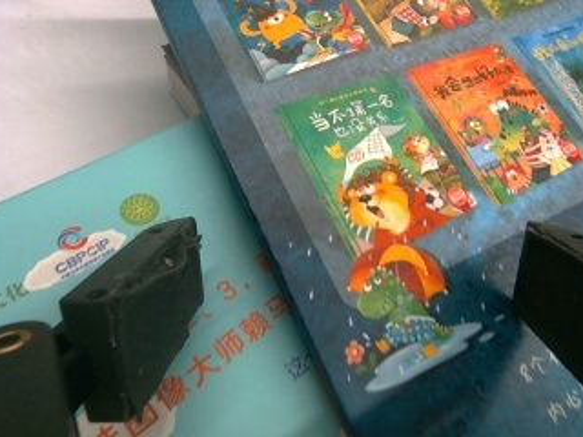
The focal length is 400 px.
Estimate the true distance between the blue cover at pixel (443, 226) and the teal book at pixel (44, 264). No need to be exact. 10cm.
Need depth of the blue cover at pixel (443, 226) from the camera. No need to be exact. 10cm.
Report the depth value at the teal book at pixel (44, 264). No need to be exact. 10cm.
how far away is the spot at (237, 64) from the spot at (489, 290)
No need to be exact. 9cm.
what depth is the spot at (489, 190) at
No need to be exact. 11cm.
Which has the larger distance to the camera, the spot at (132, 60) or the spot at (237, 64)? The spot at (132, 60).
